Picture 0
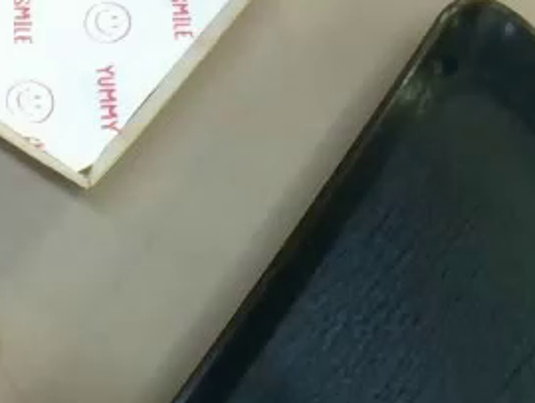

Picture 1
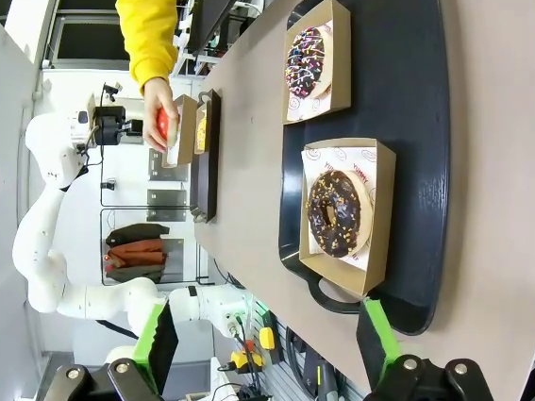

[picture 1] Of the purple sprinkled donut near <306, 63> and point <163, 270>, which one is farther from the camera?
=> Point <163, 270>.
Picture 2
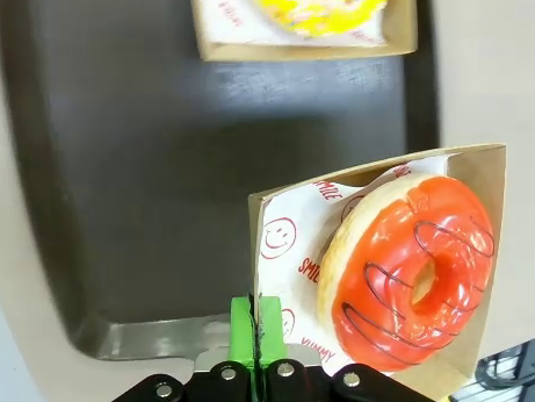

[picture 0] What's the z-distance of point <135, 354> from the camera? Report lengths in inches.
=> About 9.7 inches.
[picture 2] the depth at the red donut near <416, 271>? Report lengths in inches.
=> About 6.2 inches.
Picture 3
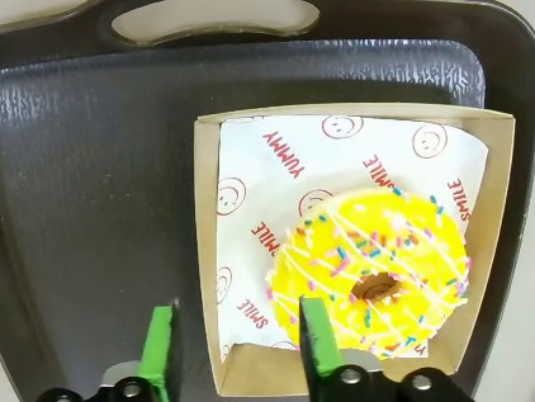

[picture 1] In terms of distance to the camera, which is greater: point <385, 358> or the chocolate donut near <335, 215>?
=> The chocolate donut near <335, 215>.
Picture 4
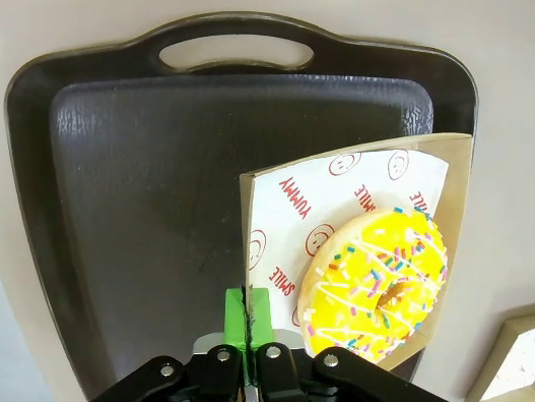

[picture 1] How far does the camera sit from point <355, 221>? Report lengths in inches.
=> About 12.6 inches.
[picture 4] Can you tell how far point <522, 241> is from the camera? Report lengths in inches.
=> About 10.2 inches.
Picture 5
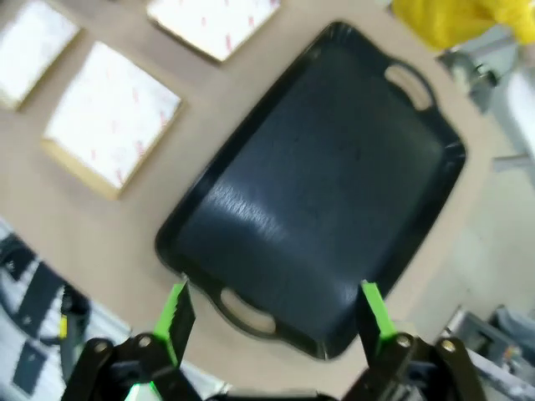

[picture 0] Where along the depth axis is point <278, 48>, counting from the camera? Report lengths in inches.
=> About 11.2 inches.
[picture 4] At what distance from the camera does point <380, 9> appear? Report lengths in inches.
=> About 7.7 inches.
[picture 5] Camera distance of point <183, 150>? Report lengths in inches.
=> About 13.5 inches.
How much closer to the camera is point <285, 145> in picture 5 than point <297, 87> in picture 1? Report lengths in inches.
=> 2.4 inches.
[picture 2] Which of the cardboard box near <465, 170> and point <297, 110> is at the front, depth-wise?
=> The cardboard box near <465, 170>.
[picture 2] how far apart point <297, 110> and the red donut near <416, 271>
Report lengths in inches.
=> About 6.1 inches.
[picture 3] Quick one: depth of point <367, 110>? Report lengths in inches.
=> About 7.5 inches.
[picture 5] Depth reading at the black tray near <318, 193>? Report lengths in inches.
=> About 14.7 inches.
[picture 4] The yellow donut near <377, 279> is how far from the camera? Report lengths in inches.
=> About 6.5 inches.
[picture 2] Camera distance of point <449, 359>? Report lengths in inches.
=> About 8.3 inches.
